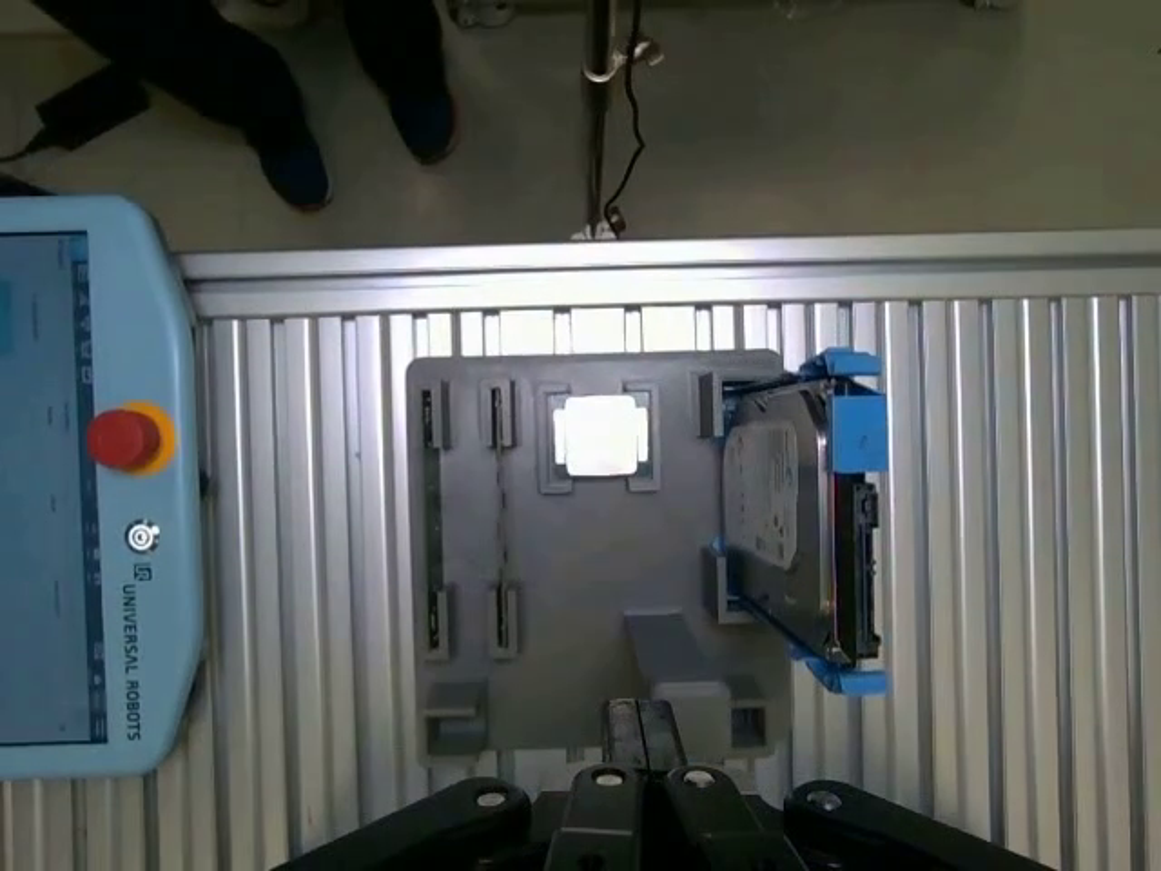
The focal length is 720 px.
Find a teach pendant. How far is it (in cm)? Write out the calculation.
Pixel: (80, 490)
Opposite edges: (102, 196), (102, 775)
Apparent span = 775 - 196 = 579 px
Physical span ~ 29.3 cm
Depth = focal length * physical span / apparent span = 720 * 29.3 / 579 = 36.4 cm
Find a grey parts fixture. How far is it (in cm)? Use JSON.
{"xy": [597, 599], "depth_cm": 39.3}
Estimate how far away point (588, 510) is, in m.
0.392
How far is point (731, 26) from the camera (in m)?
1.234
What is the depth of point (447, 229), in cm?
123.0
